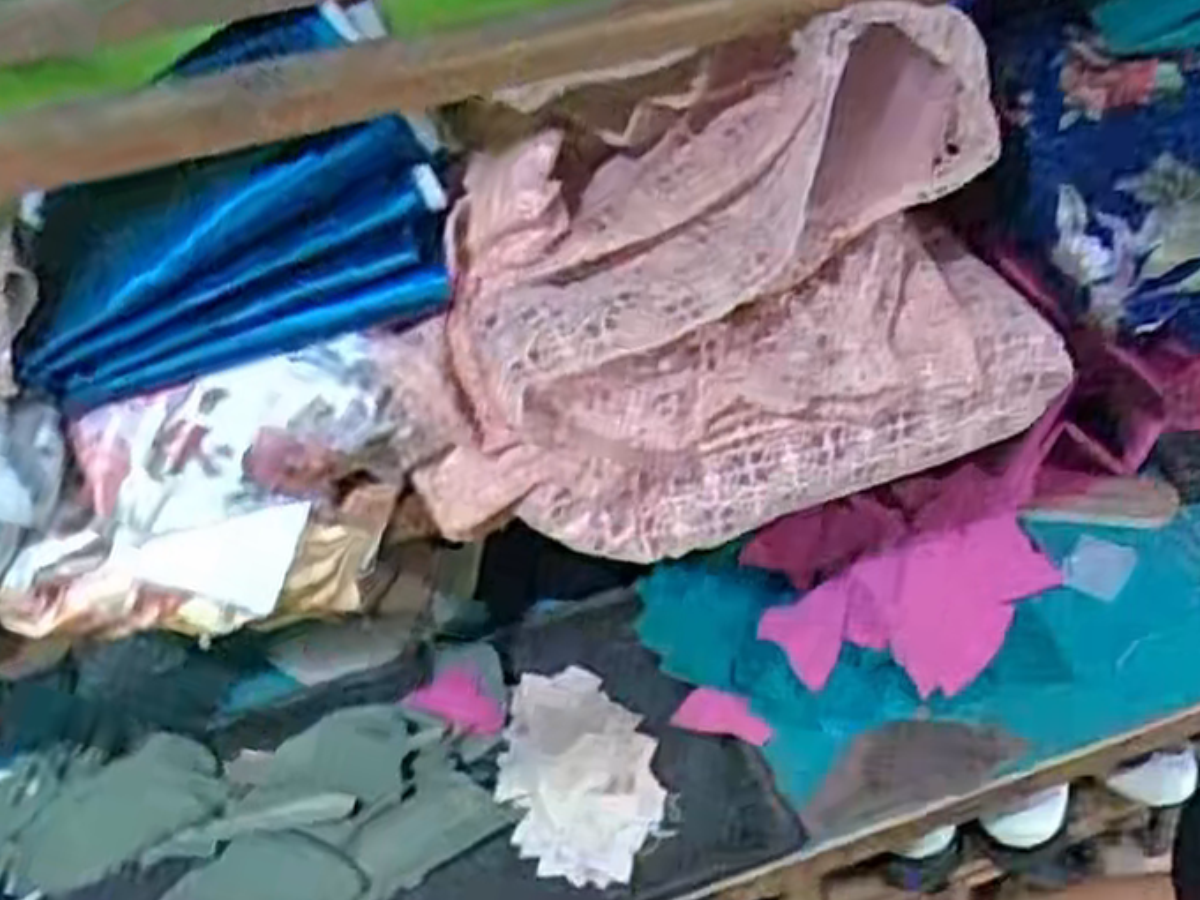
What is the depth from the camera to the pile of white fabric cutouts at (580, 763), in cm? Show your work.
Opposite edges: (574, 665), (574, 886)
Real size across the line of sight: about 14.3 cm
Apparent size = 886 - 665 = 221 px
Focal length: about 1330 px
Depth = focal length * real size / apparent size = 1330 * 14.3 / 221 = 86.1 cm
